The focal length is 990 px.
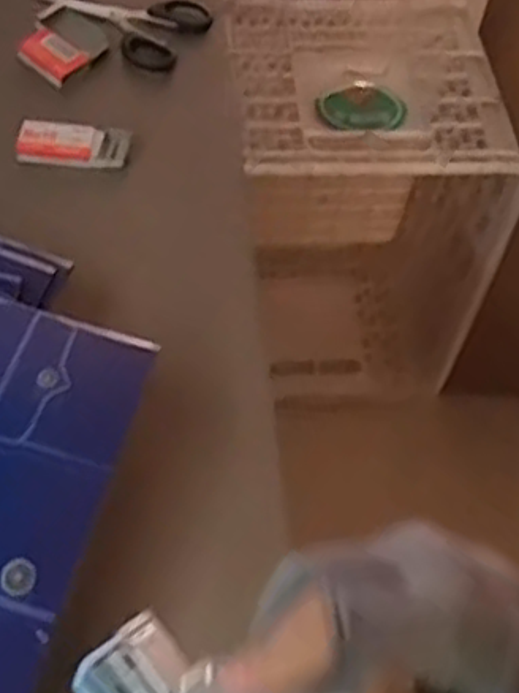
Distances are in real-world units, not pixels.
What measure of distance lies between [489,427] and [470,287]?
0.210 metres

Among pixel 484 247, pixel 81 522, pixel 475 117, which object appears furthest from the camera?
pixel 484 247

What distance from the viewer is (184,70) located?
0.758m

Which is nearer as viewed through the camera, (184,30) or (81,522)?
(81,522)

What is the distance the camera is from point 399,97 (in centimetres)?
112.5

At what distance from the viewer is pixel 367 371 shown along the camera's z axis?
1.479 metres

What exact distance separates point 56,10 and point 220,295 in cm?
31.2

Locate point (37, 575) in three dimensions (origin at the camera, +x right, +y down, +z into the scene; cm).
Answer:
(-10.4, 10.6, 46.9)

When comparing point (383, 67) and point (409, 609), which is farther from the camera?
point (383, 67)

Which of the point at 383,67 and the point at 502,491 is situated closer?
the point at 383,67

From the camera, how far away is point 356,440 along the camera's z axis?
1.367 metres

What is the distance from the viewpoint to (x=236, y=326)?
631mm

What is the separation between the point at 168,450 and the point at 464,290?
0.798 metres

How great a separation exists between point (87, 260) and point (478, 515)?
33.74 inches

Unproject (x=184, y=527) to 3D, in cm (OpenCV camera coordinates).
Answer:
(-4.3, 10.3, 57.9)

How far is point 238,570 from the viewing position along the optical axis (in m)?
0.575

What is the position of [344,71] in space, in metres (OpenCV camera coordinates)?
(0.098, -0.317, 1.119)

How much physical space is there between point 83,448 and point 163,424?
9.7cm

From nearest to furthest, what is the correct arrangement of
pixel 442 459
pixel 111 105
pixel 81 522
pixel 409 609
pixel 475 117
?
pixel 409 609 → pixel 81 522 → pixel 111 105 → pixel 475 117 → pixel 442 459

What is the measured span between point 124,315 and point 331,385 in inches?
33.37

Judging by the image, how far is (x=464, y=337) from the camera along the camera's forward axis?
1.319 meters

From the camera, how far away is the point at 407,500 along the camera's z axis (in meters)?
1.332

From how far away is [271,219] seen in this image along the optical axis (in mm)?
1515
